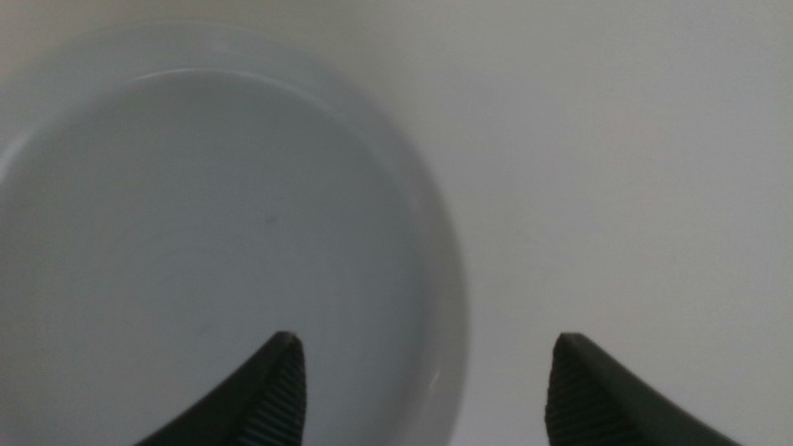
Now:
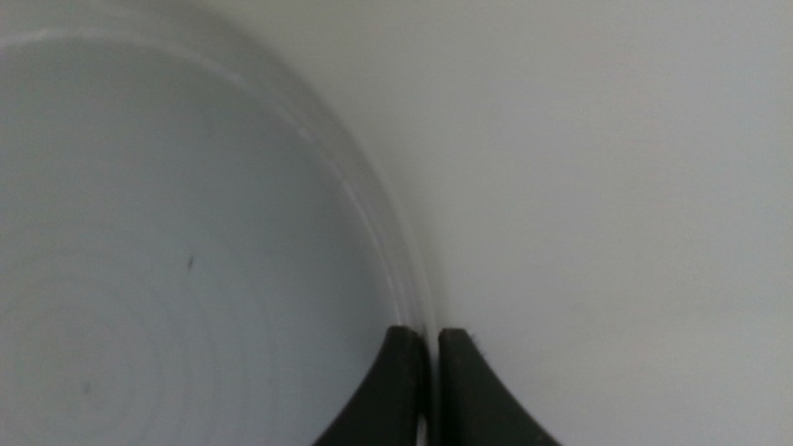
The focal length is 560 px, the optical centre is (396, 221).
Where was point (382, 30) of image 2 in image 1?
[358, 58]
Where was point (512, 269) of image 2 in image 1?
[462, 222]
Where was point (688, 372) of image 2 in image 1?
[586, 283]
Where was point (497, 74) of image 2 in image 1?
[442, 86]
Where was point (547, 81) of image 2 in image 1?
[476, 89]
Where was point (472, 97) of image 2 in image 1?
[426, 102]
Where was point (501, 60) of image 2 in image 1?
[444, 76]
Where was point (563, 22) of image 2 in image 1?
[484, 48]
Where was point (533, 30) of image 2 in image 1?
[464, 54]
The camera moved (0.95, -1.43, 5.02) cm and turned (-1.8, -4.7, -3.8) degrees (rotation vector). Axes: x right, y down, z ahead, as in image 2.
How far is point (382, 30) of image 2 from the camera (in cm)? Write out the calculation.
Same point in image 1: (358, 58)
Lens distortion: small
With the camera's turn undone = (358, 58) rotated by (1.8, 4.7, 3.8) degrees = (415, 38)
Disparity in x = 415 − 382 = 33 px
Pixels from centre = 415 − 396 = 19 px
Depth = (focal length × move right − pixels from centre × move ahead) ÷ disparity = (560 × 0.95 − 19 × 5.02) ÷ 33 = (532 − 95.38) ÷ 33 = 436.62 ÷ 33 = 13.2 cm
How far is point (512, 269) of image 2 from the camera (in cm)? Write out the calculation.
Same point in image 1: (462, 222)
Lens distortion: small
With the camera's turn undone = (462, 222) rotated by (1.8, 4.7, 3.8) degrees = (510, 210)
Disparity in y = 210 − 269 = -59 px
Pixels from centre = 210 − 221 = -11 px
Depth = (focal length × move down − pixels from centre × move ahead) ÷ disparity = (560 × (-1.43) − (-11) × 5.02) ÷ (-59) = (-800.8 − (-55.22)) ÷ (-59) = -745.58 ÷ (-59) = 12.6 cm
